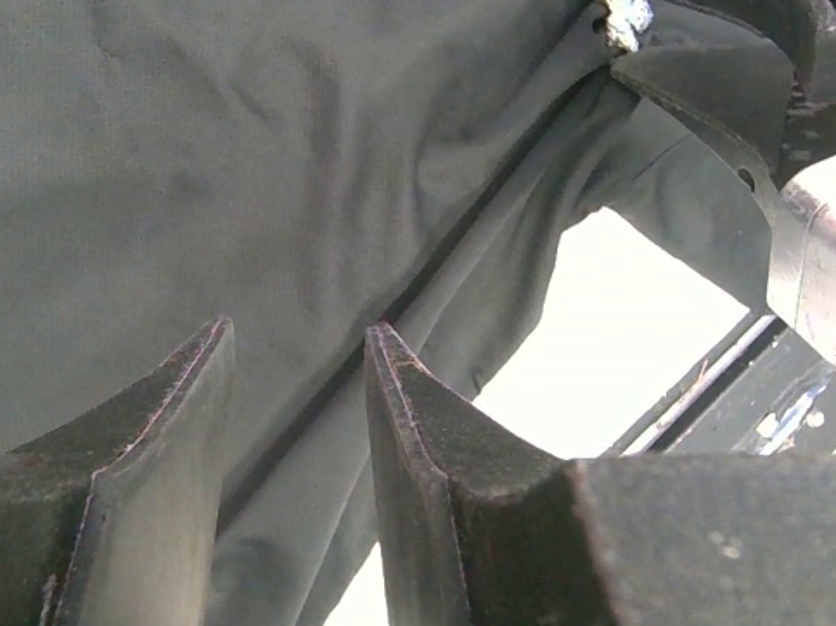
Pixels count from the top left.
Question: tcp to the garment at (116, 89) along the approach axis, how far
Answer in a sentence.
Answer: In the pointing direction, the distance still to close between the jaws and the garment at (116, 89) is 9 cm.

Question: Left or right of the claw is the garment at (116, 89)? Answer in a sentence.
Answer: For alignment with the garment at (116, 89), the direction of travel is left.

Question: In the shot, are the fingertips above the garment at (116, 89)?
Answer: No.

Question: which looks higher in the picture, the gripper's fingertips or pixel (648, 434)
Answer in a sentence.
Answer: In the picture, the gripper's fingertips appear higher than pixel (648, 434).

